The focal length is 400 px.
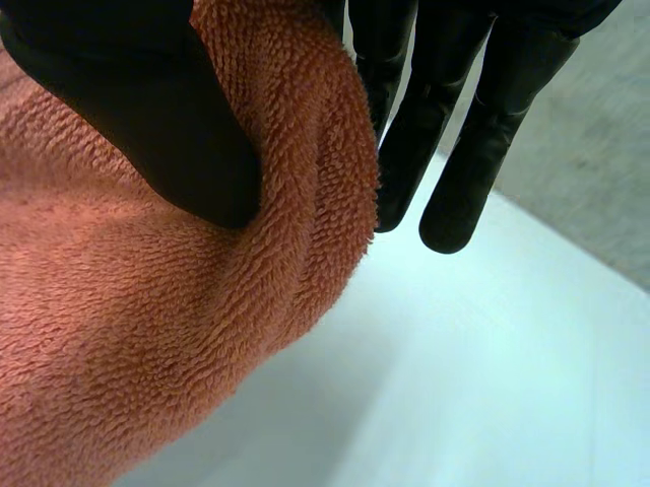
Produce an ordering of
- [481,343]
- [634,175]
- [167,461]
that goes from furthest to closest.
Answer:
[634,175]
[481,343]
[167,461]

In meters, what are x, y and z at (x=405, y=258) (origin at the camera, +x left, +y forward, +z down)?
(-0.093, 0.440, 0.020)

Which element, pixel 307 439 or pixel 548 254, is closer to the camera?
pixel 307 439

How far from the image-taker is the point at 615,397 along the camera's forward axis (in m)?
0.404

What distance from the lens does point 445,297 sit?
0.418 meters

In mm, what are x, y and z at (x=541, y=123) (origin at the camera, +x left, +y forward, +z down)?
(-333, 601, -177)

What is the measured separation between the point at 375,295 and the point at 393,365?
73mm

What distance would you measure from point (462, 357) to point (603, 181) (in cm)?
41.8

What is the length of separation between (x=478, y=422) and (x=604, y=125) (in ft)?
1.575

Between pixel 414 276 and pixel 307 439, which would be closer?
pixel 307 439

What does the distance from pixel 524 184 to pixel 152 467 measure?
2.105 ft

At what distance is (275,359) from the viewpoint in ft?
0.951

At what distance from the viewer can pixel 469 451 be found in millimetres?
295

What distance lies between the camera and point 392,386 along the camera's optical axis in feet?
1.024

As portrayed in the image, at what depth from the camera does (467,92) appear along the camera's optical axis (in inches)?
24.86

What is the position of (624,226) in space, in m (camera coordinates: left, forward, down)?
(-0.457, 0.598, -0.020)

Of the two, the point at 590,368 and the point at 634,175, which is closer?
the point at 590,368

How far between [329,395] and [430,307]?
0.511ft

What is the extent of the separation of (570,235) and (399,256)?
377 mm

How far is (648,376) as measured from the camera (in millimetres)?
452

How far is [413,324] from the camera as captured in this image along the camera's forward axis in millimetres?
370

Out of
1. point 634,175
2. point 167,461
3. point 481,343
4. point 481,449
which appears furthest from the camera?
point 634,175

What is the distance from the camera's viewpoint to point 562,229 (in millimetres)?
645
